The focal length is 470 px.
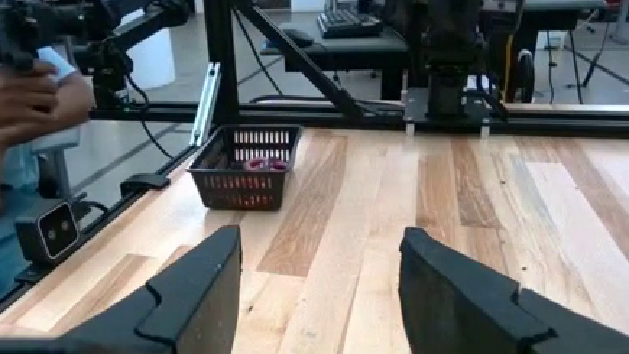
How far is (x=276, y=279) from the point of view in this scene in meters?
0.405

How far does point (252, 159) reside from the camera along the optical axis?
2.072ft

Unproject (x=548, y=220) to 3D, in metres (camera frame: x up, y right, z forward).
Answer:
(-0.043, 0.232, 0.492)

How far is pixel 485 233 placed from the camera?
0.470 meters

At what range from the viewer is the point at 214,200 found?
514 mm

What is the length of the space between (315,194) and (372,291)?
18.4cm

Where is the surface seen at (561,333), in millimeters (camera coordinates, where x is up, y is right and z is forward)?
(-20, 32, 64)

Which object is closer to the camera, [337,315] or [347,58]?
[337,315]

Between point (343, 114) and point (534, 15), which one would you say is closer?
point (343, 114)

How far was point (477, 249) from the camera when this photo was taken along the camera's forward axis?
44.3cm

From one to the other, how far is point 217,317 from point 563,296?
14.70 inches

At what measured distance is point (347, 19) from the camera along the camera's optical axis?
4.326ft

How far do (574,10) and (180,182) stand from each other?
3.288 feet

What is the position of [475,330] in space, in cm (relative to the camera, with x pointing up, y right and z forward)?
(-2.3, 2.4, 7.3)

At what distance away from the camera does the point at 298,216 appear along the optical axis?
0.508 metres

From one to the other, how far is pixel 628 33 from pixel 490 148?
510.6cm

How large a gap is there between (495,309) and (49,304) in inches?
15.54

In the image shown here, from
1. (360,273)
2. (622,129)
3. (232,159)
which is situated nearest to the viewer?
(360,273)

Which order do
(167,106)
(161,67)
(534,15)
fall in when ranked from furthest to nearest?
(161,67)
(534,15)
(167,106)

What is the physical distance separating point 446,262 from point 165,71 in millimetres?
4534

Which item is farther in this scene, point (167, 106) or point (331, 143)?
point (167, 106)

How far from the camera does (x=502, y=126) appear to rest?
72.2 cm

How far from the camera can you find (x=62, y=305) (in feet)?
1.212
